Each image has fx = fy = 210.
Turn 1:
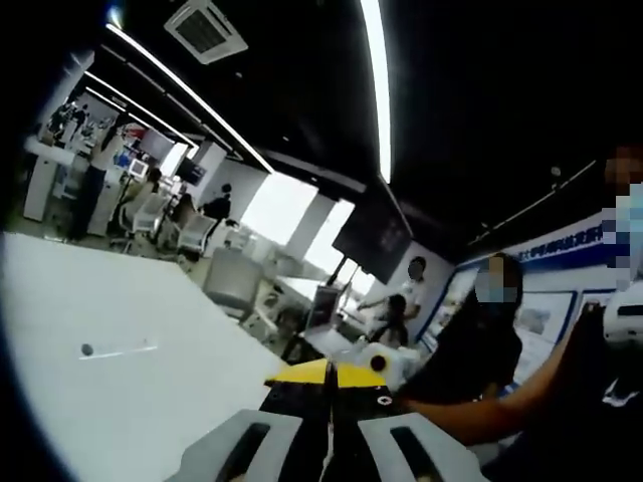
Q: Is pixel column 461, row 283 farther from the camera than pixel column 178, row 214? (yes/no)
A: yes
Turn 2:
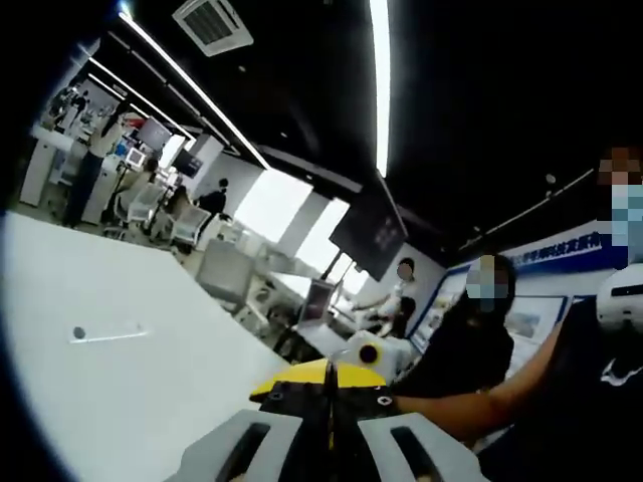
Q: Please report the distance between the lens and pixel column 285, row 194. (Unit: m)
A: 5.24 meters
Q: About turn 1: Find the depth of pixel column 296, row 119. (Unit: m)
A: 2.89 meters
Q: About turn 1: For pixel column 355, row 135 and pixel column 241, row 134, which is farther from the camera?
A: pixel column 241, row 134
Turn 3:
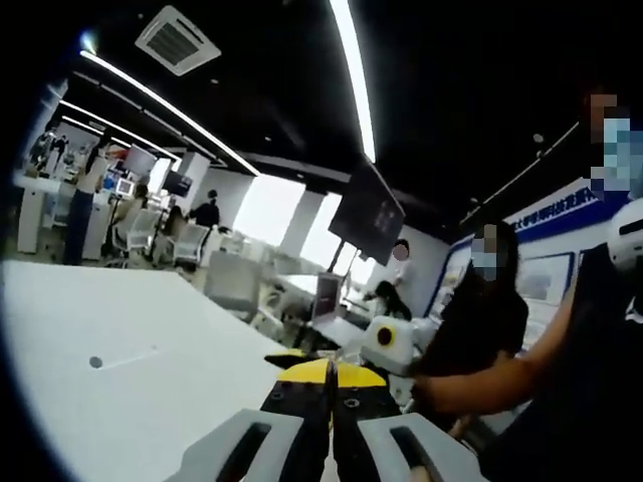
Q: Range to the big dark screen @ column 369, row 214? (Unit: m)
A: 0.95 meters
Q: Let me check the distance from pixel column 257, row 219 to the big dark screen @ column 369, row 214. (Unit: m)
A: 4.84 meters
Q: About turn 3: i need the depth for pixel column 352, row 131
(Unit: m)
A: 2.68 meters
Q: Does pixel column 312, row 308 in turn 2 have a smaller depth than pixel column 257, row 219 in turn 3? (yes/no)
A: yes
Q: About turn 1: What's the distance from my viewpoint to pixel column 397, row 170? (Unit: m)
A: 2.94 meters
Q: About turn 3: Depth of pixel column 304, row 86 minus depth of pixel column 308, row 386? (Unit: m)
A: 1.86 meters
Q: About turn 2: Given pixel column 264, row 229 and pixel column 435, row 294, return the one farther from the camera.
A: pixel column 264, row 229
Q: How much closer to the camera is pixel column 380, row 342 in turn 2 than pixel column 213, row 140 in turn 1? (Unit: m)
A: 4.44 meters
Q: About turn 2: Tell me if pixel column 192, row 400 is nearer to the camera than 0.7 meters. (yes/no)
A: yes
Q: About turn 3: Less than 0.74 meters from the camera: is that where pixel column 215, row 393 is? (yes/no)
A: yes
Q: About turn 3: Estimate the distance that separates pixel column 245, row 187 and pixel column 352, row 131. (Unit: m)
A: 3.77 meters
